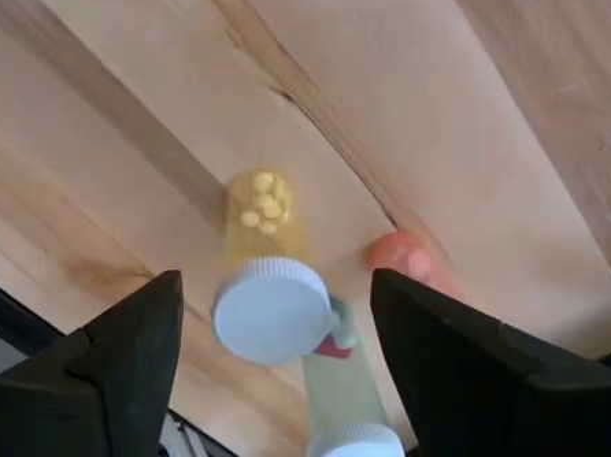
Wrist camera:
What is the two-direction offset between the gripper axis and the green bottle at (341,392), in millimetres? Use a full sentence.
In the end effector's frame, pointing the fingers straight at the green bottle at (341,392) calls for a shift of 21 mm to the right and 46 mm down.
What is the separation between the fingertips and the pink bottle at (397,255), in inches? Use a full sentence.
The gap from the gripper tips to the pink bottle at (397,255) is around 2.5 in.
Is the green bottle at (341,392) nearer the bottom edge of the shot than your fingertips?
Yes.
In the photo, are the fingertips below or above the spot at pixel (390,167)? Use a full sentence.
In the photo, the fingertips are below the spot at pixel (390,167).
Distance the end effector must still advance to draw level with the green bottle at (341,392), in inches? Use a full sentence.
The approach-axis offset between the TCP and the green bottle at (341,392) is 0.5 in.
